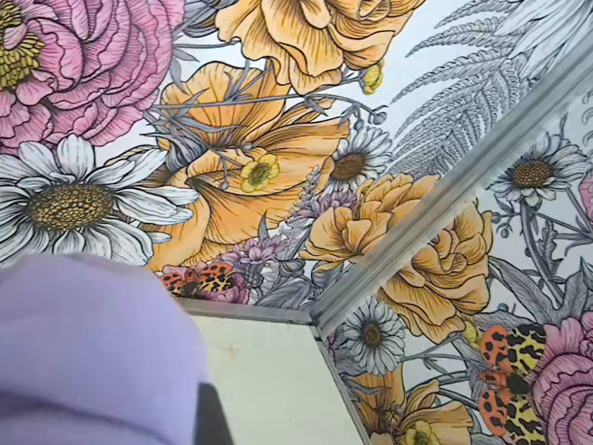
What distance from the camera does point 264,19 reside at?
50.1cm

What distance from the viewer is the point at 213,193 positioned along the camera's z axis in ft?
2.156

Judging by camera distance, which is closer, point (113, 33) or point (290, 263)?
point (113, 33)

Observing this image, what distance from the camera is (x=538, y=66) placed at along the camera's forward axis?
0.756m

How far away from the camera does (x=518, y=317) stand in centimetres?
80.5

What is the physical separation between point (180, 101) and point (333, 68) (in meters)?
0.192

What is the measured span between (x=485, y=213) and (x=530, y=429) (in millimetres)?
276

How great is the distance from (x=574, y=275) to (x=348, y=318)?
37.3cm

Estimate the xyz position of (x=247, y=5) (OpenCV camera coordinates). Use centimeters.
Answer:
(-5.1, -21.0, 47.9)

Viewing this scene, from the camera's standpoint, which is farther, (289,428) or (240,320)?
(240,320)

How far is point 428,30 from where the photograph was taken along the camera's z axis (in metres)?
0.618

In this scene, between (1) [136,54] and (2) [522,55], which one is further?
(2) [522,55]

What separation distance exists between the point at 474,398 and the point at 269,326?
0.308 metres

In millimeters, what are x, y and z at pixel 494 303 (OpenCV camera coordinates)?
(275, 102, 829)

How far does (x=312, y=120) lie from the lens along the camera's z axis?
2.103 ft

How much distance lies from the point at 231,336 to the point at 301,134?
33.3cm

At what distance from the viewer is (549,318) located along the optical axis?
780mm

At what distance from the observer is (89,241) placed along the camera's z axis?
0.620 meters

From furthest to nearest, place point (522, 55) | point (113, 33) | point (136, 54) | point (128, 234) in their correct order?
1. point (522, 55)
2. point (128, 234)
3. point (136, 54)
4. point (113, 33)

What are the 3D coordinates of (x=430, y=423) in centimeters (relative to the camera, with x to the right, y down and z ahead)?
(19.0, 28.1, 87.6)

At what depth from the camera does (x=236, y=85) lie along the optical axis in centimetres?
54.5

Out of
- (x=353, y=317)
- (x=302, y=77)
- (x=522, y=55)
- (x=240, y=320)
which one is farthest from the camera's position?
(x=353, y=317)

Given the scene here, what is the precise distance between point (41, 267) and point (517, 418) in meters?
0.810
